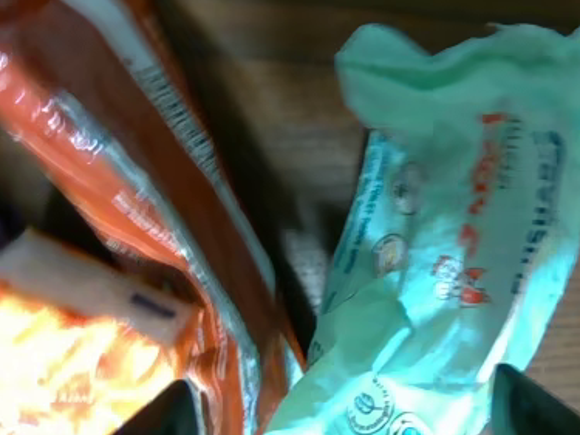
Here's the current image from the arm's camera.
Q: closer to the fingers: the green packet at x=486, y=113 or the red-orange packet at x=36, y=23
A: The green packet.
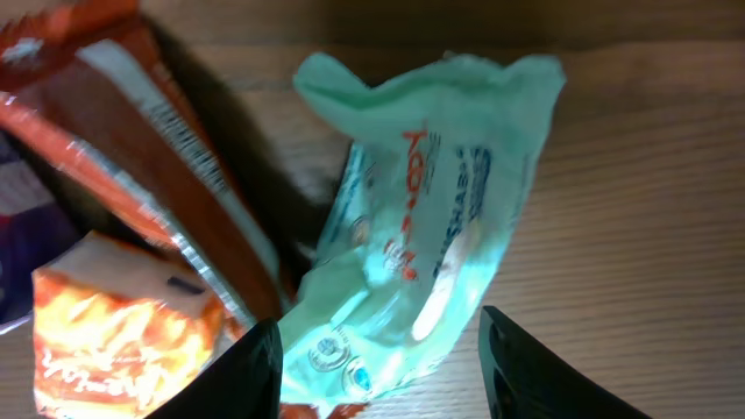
Q: closer to the fingers: the red-orange packet at x=94, y=106 or the teal packet at x=446, y=127
A: The teal packet.
